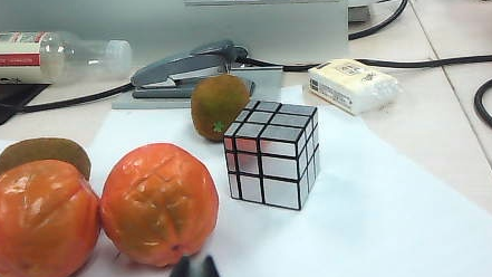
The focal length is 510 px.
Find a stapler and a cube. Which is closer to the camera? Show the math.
Stapler: pixel (171, 77), depth ≈ 55.5 cm
Cube: pixel (272, 136), depth ≈ 36.0 cm
Compare the depths: 36.0 < 55.5
Closer to the camera: cube
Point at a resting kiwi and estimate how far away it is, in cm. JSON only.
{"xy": [31, 150], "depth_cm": 38.1}
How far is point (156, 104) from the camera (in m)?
0.549
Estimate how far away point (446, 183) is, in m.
0.385
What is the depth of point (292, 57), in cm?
61.7
